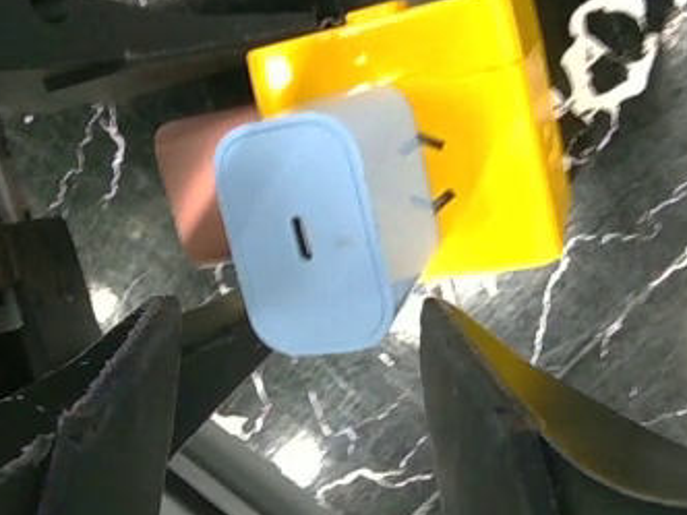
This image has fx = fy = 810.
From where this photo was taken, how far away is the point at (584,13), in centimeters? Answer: 20.8 cm
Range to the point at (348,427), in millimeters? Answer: 275 mm
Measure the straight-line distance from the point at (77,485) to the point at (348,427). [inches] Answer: 7.6 in
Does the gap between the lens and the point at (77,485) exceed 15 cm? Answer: No
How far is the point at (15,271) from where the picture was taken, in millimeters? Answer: 169 mm
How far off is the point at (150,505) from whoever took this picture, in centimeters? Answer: 12.7 cm
